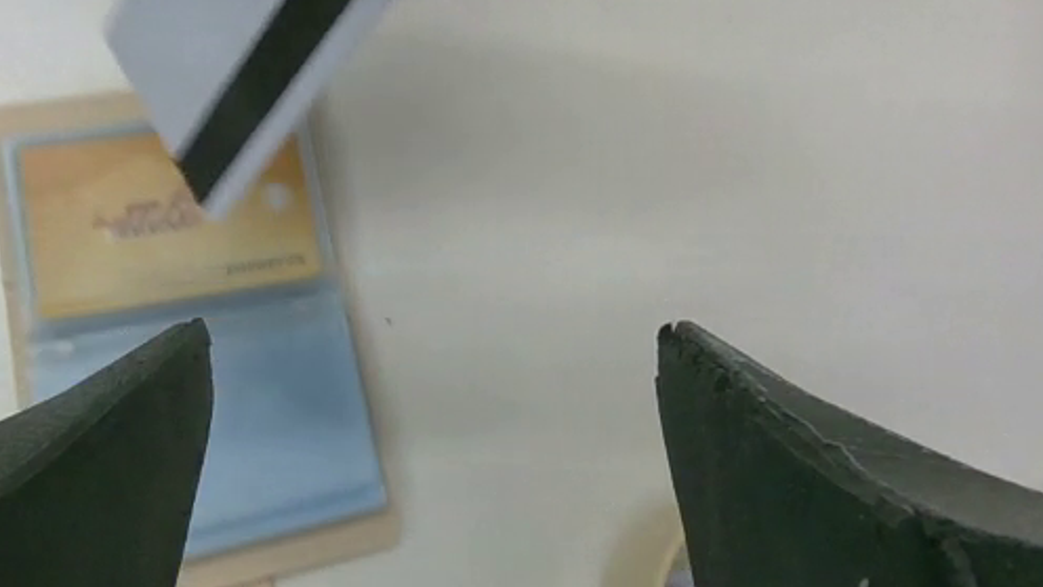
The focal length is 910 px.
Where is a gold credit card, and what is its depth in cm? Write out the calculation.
Position in the image: (127, 249)
Edges: (23, 234), (310, 195)
Apparent size = sqrt((310 - 23)**2 + (234 - 195)**2) = 290 px
Actual size ~ 8.8 cm
Depth = focal length * actual size / apparent size = 910 * 8.8 / 290 = 27.6 cm
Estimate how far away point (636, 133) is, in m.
0.347
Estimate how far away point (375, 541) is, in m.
0.279
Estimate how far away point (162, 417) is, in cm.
12.1
